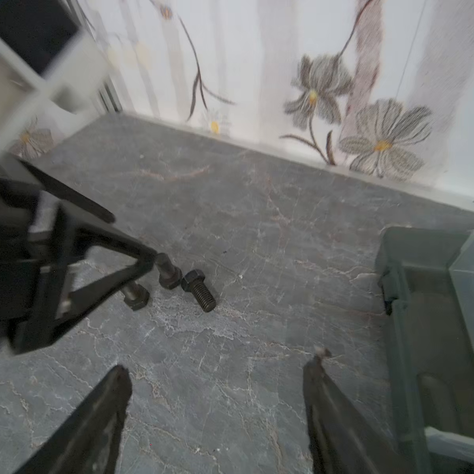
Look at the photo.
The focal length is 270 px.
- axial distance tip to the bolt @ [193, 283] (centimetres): 16.3
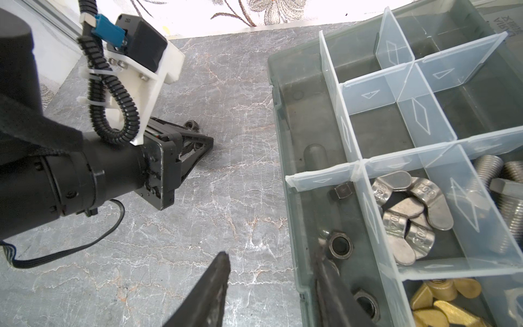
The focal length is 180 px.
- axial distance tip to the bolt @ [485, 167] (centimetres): 6.7
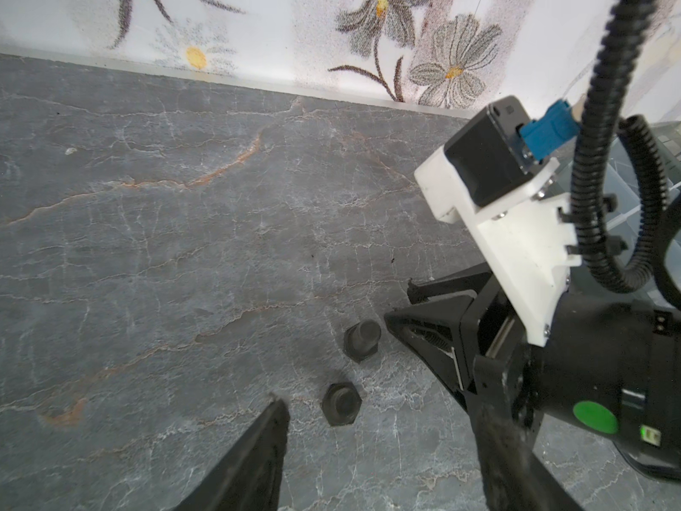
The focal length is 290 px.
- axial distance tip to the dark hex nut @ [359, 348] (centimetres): 8.6
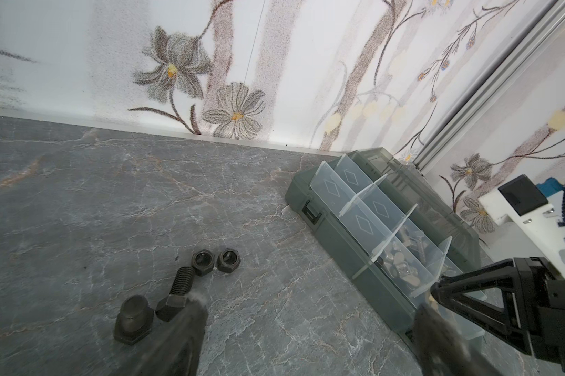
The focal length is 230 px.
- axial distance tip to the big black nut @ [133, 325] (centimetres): 4.4
